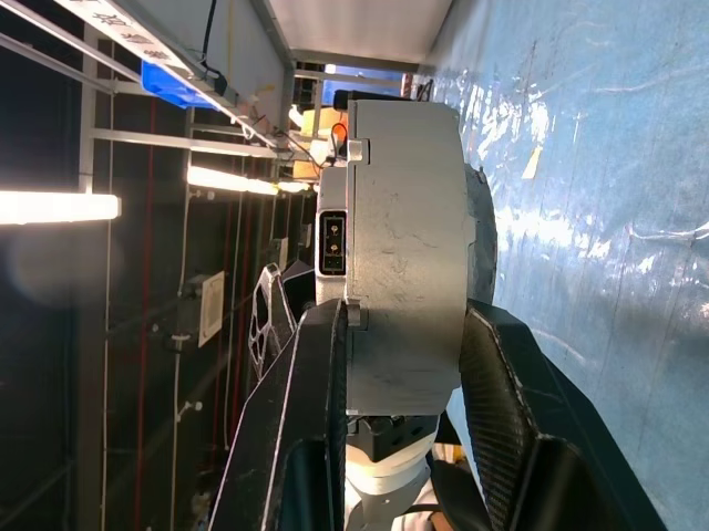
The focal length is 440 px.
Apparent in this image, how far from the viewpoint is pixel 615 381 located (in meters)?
0.206

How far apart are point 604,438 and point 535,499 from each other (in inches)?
0.53

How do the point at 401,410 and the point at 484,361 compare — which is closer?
the point at 484,361

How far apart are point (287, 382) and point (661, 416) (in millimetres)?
177

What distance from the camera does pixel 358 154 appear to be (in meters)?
0.103

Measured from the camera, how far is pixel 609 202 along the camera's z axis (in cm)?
22.6

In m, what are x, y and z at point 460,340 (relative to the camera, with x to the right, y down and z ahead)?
(0.024, 0.015, 0.093)

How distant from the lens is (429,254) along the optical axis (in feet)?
0.301

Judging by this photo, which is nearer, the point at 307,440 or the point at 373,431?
the point at 307,440

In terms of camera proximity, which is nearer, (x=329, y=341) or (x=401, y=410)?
(x=329, y=341)

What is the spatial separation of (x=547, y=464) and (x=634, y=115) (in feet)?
0.707

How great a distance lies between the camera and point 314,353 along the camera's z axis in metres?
0.074

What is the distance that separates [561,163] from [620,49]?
0.075m

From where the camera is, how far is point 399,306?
3.62 inches

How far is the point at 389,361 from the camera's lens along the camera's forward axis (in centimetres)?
9.6

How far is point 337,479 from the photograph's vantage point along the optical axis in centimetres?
6.5

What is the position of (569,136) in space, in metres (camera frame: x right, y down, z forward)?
(0.144, -0.086, 0.282)
